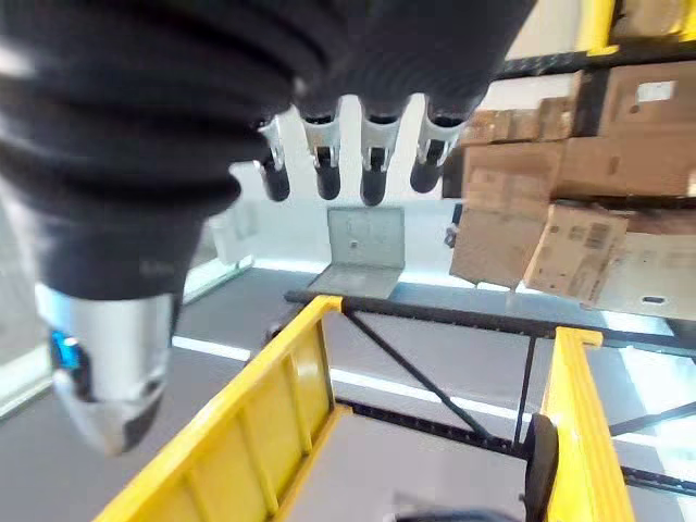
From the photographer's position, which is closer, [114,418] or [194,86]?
[194,86]

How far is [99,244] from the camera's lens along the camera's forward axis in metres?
0.060

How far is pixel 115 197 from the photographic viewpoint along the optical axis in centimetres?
5.4

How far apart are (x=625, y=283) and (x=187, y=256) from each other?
153.3cm

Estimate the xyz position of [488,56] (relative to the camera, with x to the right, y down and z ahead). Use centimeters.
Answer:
(3.4, -4.8, 7.5)

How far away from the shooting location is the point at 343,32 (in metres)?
0.061

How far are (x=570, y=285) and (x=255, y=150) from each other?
1.468m

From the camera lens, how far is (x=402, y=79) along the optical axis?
0.081m

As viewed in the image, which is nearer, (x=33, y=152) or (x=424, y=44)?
(x=33, y=152)

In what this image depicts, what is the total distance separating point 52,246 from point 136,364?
41 millimetres

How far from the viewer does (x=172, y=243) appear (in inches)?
2.55

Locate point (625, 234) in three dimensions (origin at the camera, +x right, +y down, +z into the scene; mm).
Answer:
(1008, -147, 1190)

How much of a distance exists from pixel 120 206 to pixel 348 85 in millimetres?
59

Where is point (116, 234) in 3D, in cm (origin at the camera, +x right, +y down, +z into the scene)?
(-3.6, -0.7, 5.8)

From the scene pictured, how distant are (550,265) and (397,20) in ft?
4.637

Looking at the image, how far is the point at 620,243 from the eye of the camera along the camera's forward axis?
1.184 meters

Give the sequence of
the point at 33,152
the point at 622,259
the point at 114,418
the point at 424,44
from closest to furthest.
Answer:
the point at 33,152, the point at 424,44, the point at 114,418, the point at 622,259

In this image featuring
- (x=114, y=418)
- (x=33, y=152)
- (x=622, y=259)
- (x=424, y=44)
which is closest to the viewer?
(x=33, y=152)

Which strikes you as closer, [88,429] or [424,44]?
[424,44]

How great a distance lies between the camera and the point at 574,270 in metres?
1.220

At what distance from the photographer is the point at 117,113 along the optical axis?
4.8cm

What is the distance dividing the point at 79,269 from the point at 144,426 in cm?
5.4

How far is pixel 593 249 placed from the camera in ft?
3.851
